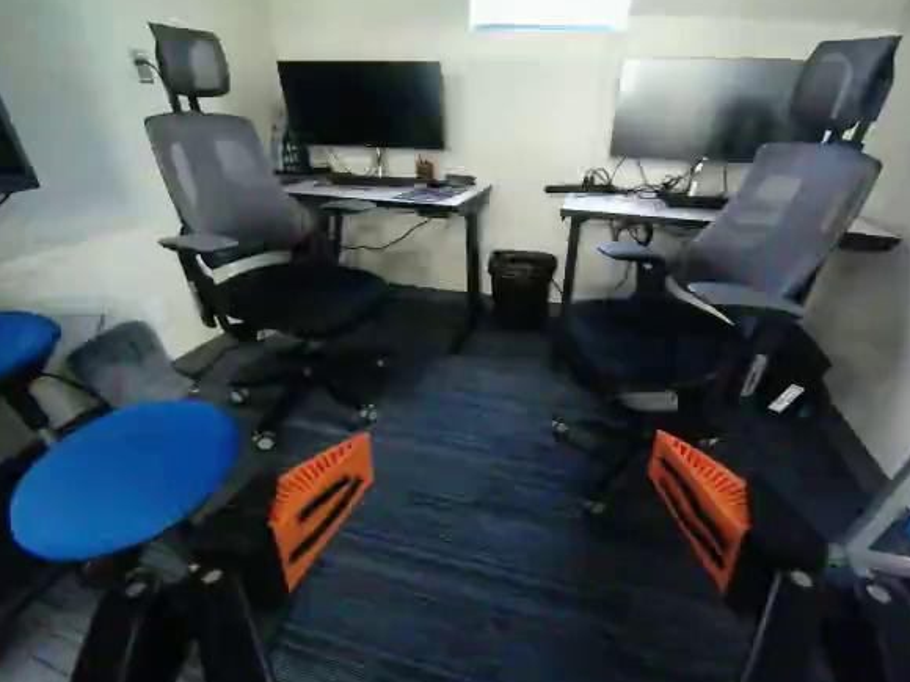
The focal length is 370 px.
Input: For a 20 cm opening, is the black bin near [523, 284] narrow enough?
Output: no
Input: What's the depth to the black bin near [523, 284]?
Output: The depth is 203 cm.
